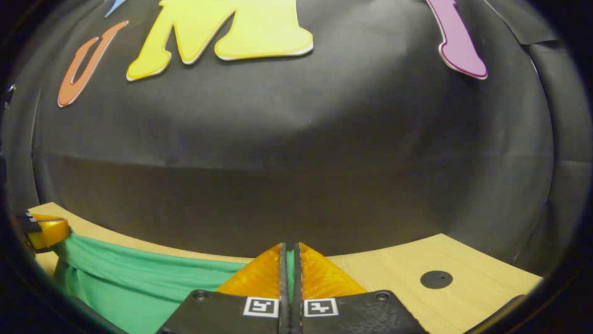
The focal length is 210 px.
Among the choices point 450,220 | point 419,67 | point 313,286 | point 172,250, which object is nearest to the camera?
point 313,286

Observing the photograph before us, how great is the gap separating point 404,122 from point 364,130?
0.066 metres

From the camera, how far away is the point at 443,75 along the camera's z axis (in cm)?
22.4

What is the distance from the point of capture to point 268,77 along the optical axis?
23.3cm

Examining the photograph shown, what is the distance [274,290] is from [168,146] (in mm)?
245

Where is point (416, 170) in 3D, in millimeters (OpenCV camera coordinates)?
(185, 8, 269)

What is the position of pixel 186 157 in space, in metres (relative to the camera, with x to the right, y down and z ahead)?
(-0.146, -0.013, 0.236)

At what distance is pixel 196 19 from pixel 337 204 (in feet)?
1.389

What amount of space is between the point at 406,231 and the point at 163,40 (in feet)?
1.950

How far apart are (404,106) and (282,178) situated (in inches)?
8.03

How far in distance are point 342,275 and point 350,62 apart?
0.267m

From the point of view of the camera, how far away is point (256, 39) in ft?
0.746

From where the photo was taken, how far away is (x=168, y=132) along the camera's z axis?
23.1 cm

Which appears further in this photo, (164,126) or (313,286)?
(164,126)

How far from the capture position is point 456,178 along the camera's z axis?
283 mm

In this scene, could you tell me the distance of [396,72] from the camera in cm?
22.7

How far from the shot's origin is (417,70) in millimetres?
225

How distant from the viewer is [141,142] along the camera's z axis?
229mm

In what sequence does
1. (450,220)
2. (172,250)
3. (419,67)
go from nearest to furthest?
(419,67) < (172,250) < (450,220)

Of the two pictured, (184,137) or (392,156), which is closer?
(184,137)

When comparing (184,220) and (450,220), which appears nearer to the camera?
(184,220)

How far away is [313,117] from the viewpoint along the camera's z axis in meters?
0.237

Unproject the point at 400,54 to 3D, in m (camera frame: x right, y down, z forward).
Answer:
(0.155, -0.185, 0.221)
